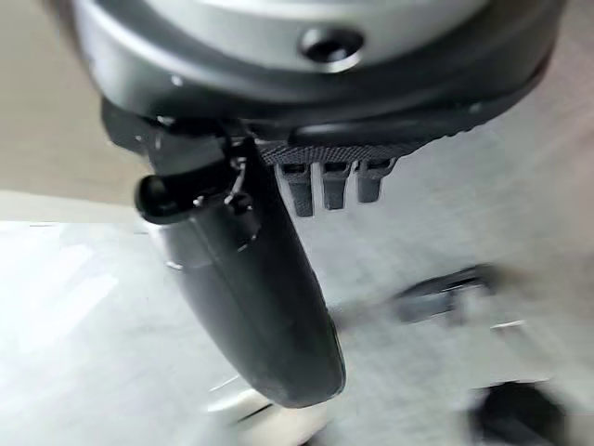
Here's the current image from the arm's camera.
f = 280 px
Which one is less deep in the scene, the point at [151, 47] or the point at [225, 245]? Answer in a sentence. The point at [151, 47] is nearer the lens.
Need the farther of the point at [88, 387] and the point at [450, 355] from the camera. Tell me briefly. The point at [88, 387], by depth.
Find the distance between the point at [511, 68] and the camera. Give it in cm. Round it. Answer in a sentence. The point at [511, 68] sits about 5 centimeters away.
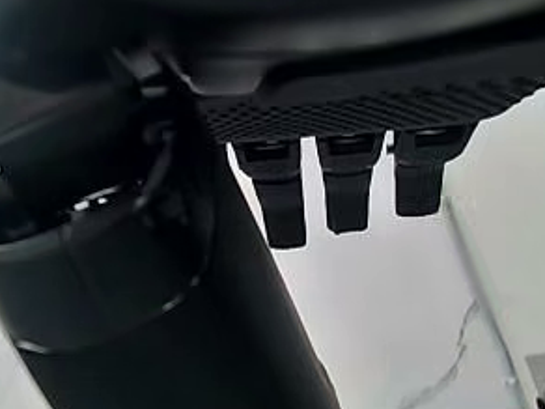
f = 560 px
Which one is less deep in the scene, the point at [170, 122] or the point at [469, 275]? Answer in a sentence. The point at [170, 122] is nearer the lens.
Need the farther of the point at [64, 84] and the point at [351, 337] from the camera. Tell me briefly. The point at [351, 337], by depth.
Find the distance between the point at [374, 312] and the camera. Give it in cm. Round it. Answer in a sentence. The point at [374, 312] sits about 60 centimeters away.
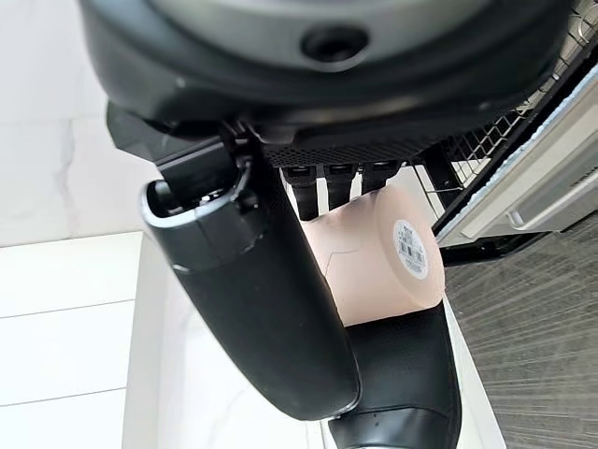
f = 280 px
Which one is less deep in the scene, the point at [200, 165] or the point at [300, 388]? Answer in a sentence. The point at [200, 165] is nearer the lens.
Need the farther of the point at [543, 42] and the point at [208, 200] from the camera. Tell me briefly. The point at [208, 200], by depth.
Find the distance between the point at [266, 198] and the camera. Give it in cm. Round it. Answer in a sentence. The point at [266, 198] sits about 8 centimeters away.
